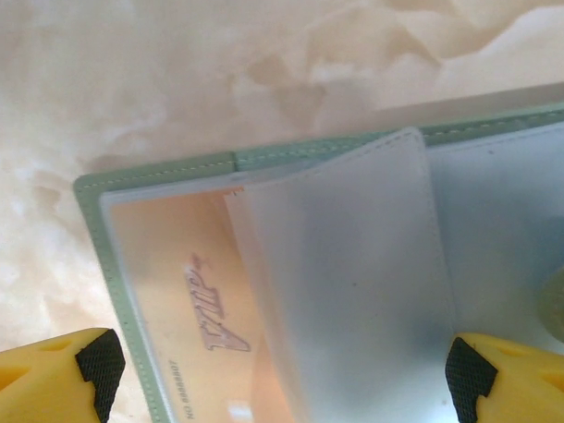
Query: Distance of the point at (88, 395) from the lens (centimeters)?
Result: 7.9
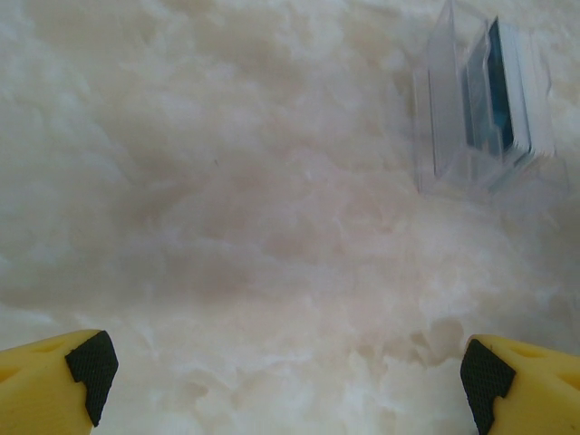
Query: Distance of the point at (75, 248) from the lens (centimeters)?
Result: 17.6
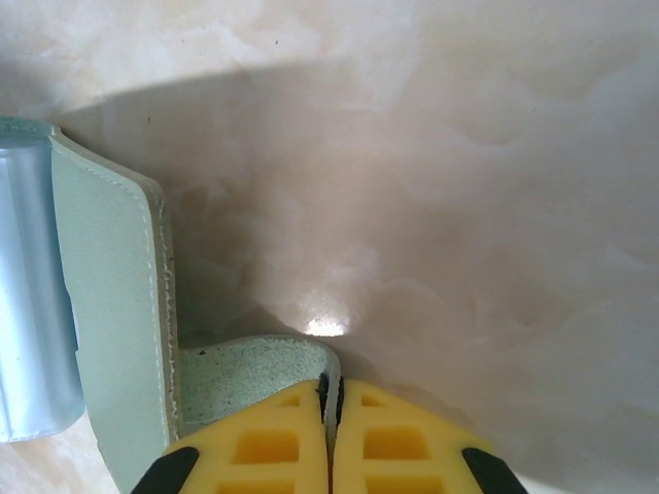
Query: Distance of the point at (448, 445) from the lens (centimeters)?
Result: 6.3
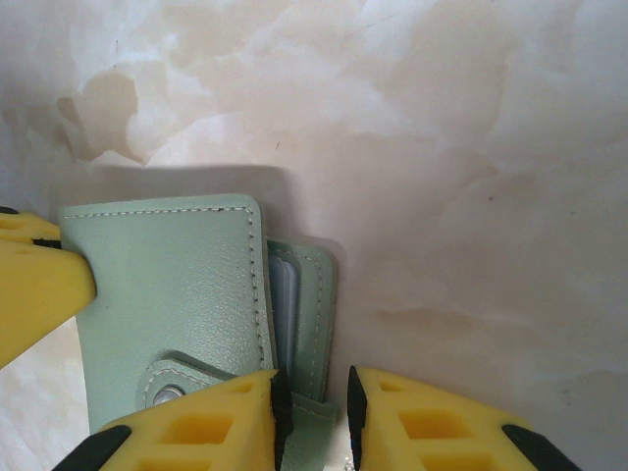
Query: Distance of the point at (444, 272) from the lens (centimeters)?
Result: 7.9
